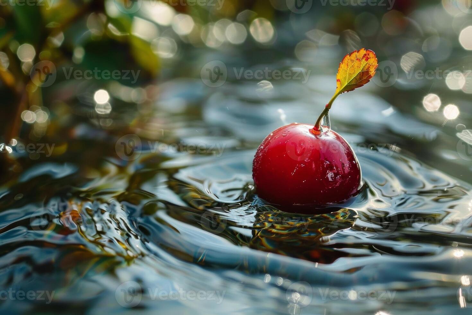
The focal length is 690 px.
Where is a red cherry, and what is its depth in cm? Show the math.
Pixel: (305, 168)
Edge pixels: (252, 166), (360, 170)
Span in the image = sqrt((360 - 252)^2 + (170 - 166)^2) = 108 px
Physical span ≈ 2.3 cm
Depth = focal length * physical span / span in the image = 690 * 2.3 / 108 = 14.7 cm
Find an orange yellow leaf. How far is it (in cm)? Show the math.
Pixel: (355, 70)
Edge pixels: (333, 97), (373, 51)
Span in the image = sqrt((373 - 333)^2 + (97 - 51)^2) = 61 px
Physical span ≈ 1.2 cm
Depth = focal length * physical span / span in the image = 690 * 1.2 / 61 = 13.6 cm
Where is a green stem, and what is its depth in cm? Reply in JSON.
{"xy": [325, 112], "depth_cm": 14.5}
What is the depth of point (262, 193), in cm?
15.0
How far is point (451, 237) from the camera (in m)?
0.14
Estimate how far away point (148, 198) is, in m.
0.15
